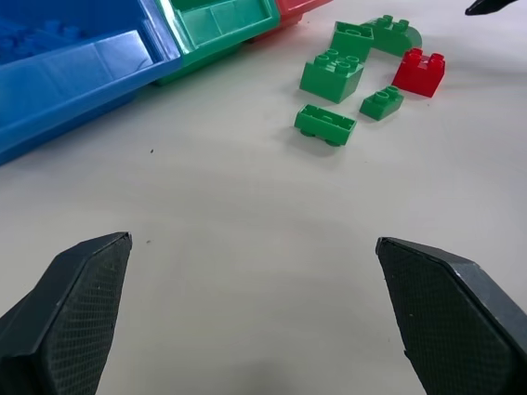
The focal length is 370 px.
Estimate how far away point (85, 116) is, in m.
0.198
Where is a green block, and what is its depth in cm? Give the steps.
Pixel: (332, 78)
Edge pixels: (305, 66), (357, 83)
Span in pixels = sqrt((357 - 305)^2 + (83 - 66)^2) = 55 px
True span ≈ 4.1 cm
Depth = focal length * true span / span in pixels = 370 * 4.1 / 55 = 27.6 cm
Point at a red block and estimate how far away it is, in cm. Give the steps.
Pixel: (420, 73)
Edge pixels: (400, 62), (440, 80)
Span in pixels = sqrt((440 - 400)^2 + (80 - 62)^2) = 44 px
True span ≈ 3.3 cm
Depth = focal length * true span / span in pixels = 370 * 3.3 / 44 = 27.8 cm
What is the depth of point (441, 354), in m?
0.072
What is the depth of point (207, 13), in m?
0.233
